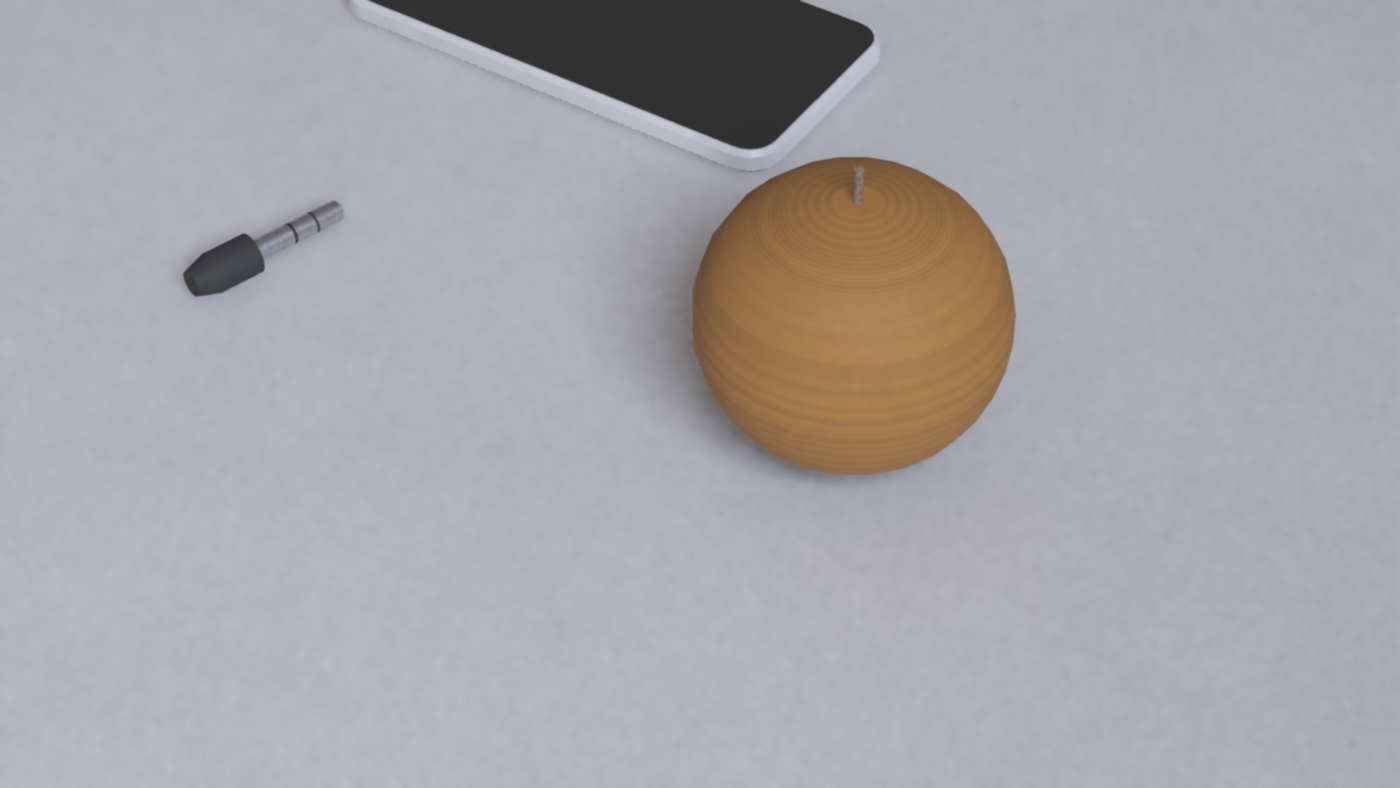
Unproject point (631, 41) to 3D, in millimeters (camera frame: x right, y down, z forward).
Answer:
(-21, -108, 859)

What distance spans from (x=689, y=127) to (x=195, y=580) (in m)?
0.214

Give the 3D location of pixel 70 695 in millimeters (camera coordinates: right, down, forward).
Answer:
(-153, 73, 680)

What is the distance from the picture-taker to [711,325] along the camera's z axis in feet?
2.301

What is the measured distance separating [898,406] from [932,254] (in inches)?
1.51

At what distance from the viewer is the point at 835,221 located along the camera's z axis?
2.264ft

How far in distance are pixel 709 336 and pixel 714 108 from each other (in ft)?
0.488

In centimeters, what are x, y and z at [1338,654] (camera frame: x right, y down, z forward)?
(15.7, 6.4, 68.7)

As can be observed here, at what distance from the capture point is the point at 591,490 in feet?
2.394

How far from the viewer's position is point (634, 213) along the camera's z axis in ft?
2.663

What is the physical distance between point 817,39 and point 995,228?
3.73 inches

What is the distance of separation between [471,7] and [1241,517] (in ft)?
0.987

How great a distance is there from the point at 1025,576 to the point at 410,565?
0.156 meters

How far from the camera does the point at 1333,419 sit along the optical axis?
29.44 inches

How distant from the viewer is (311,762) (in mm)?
664

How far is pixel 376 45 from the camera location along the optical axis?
87.2 centimetres

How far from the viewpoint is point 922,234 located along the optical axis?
69.0 cm

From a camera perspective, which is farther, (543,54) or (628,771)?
(543,54)

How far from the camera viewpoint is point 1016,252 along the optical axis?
798mm

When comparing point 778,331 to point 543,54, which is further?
point 543,54

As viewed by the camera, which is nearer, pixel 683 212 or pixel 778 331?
pixel 778 331
